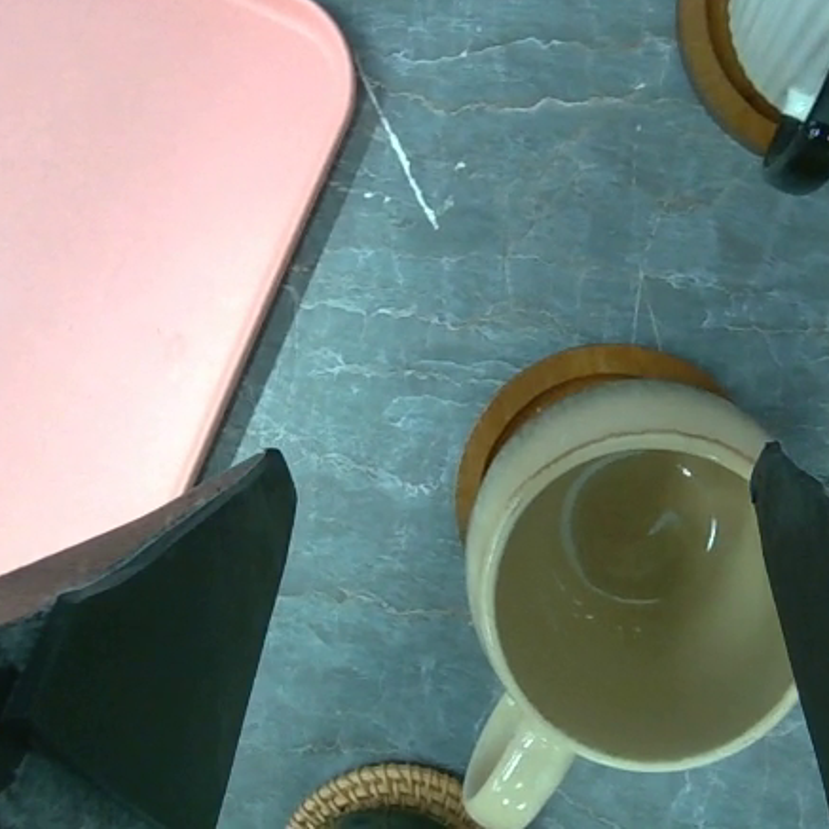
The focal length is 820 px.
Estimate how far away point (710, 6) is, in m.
0.275
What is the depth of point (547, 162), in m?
0.291
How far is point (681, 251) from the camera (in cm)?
28.9
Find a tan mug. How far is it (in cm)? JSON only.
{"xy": [621, 606], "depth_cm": 28.2}
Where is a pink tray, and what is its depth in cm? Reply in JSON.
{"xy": [40, 103], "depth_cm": 30.3}
